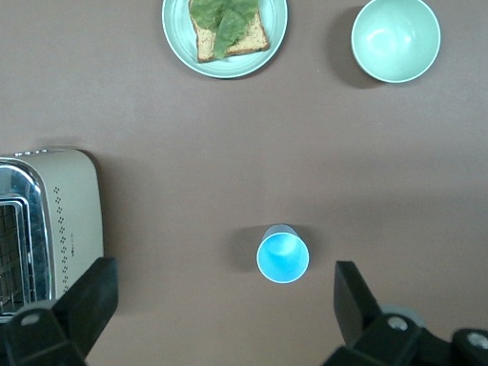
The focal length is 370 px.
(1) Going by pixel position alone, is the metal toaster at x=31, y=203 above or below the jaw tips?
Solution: above
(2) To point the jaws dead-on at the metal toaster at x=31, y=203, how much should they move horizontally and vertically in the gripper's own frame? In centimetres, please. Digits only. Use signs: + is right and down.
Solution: (-25.7, 3.9)
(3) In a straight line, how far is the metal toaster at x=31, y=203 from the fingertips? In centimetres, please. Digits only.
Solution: 38.3
